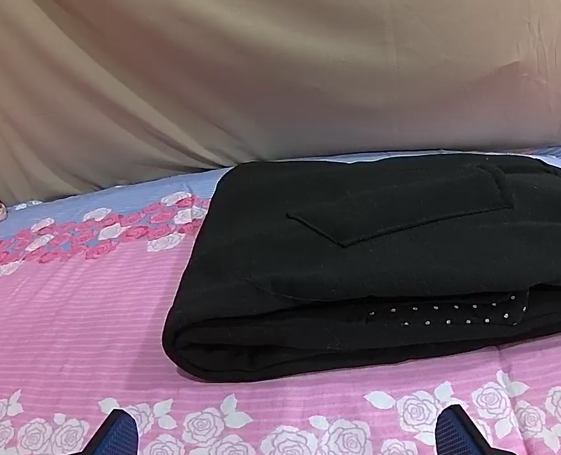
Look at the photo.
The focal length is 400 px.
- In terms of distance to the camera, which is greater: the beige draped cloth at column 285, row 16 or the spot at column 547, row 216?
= beige draped cloth at column 285, row 16
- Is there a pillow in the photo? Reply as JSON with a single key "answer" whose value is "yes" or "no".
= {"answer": "no"}
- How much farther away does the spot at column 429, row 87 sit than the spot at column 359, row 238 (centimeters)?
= 17.6
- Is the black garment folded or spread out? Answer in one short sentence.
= The black garment is folded.
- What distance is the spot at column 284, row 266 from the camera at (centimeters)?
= 23.7
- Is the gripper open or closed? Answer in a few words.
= It is open.
